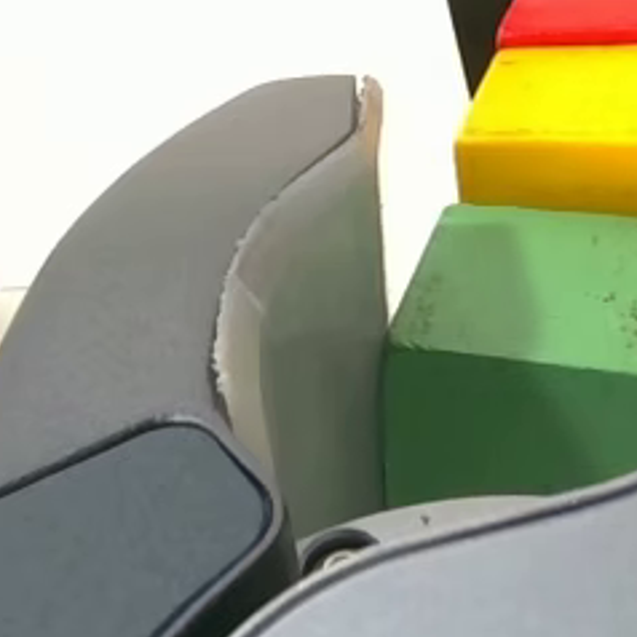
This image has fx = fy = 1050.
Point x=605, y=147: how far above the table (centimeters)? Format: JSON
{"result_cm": 9}
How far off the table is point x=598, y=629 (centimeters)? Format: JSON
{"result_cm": 18}
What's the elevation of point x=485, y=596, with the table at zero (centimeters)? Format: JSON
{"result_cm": 18}
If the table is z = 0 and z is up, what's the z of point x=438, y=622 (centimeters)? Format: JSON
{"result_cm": 18}
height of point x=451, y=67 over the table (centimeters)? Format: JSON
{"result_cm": 0}
